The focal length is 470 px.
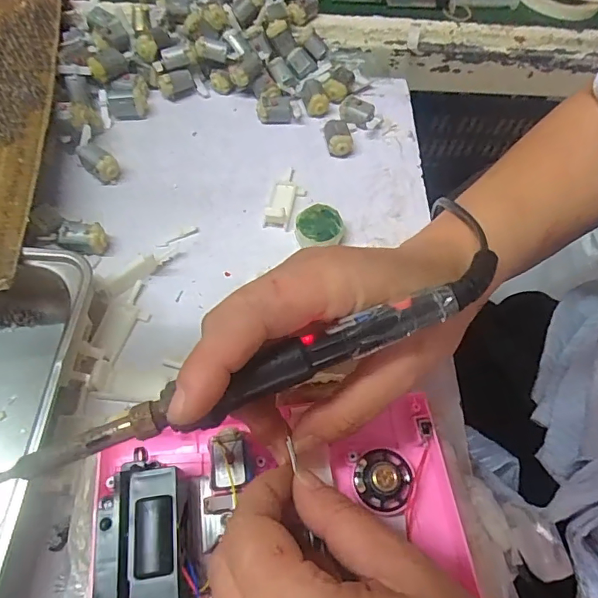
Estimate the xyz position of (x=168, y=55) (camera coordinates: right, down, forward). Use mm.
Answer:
(-105, -197, 378)

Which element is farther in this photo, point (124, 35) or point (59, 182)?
point (124, 35)

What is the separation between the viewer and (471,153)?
982 millimetres

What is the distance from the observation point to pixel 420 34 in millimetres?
433

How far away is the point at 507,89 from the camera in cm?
47.8

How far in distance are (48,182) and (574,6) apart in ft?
1.795

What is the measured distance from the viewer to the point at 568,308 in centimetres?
39.7

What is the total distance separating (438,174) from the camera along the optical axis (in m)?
1.021

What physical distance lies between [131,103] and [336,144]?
16.7 centimetres

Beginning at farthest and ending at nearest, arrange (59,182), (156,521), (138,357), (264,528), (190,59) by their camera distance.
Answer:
(190,59), (59,182), (138,357), (156,521), (264,528)

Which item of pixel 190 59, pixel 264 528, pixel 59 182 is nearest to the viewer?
pixel 264 528

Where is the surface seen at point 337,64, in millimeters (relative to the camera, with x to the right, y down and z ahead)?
(34, -211, 419)

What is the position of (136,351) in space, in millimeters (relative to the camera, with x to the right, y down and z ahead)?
(-101, 32, 289)

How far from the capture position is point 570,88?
0.475m

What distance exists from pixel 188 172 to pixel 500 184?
0.223 m

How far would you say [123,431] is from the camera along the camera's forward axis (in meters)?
0.166

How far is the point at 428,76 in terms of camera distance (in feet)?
1.503

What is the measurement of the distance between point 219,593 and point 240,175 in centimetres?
28.1

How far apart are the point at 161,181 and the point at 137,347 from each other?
0.445 ft

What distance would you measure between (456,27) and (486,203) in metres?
0.294

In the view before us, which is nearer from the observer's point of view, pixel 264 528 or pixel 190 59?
pixel 264 528

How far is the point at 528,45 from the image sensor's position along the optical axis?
447 mm

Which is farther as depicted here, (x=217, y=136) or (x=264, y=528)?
(x=217, y=136)
